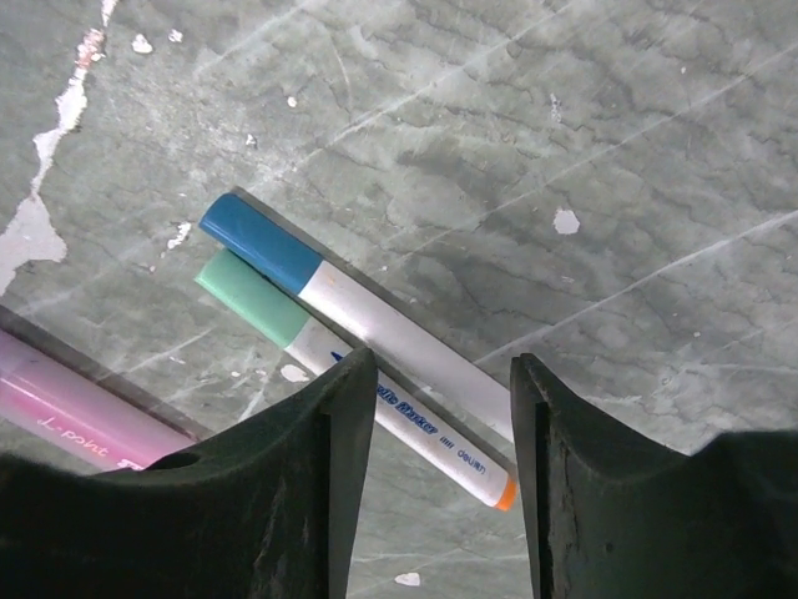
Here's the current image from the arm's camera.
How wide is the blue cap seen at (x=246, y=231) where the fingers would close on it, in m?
Just about 0.012 meters.
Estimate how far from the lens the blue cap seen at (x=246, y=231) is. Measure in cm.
The camera is 14.0 centimeters from the blue cap seen at (x=246, y=231).
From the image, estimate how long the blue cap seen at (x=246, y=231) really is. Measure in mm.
30 millimeters end to end.
